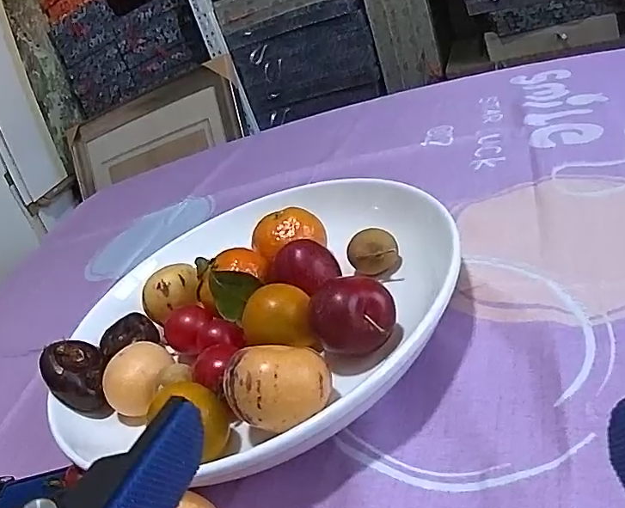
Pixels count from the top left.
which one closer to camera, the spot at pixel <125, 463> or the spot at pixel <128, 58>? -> the spot at pixel <125, 463>
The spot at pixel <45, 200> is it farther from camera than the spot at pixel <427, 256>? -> yes
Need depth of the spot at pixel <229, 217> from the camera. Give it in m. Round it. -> 0.4 m
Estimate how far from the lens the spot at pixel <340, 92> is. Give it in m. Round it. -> 1.4 m
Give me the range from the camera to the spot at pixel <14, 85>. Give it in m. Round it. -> 1.5 m
